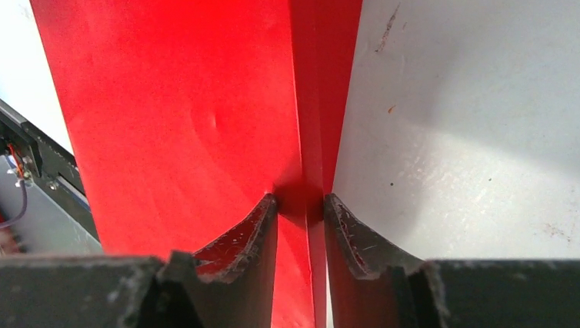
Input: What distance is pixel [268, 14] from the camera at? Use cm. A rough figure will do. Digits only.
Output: 12
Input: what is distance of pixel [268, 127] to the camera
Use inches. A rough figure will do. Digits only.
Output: 5
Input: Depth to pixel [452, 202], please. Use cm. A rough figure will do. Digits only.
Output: 17
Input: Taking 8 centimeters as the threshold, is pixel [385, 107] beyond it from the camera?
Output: yes
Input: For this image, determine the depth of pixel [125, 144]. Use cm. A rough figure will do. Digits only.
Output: 20
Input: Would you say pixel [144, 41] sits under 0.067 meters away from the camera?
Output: no
